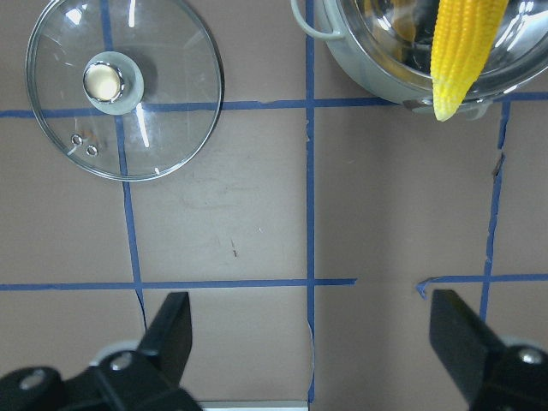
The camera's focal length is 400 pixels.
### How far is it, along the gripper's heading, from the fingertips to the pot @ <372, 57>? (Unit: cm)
22cm.

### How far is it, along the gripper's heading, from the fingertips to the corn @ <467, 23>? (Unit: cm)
12cm.

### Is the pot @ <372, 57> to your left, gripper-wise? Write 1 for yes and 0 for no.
0

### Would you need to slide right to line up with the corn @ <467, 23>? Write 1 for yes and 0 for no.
1

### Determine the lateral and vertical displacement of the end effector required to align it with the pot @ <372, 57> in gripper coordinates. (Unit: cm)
Right 6cm / up 12cm.

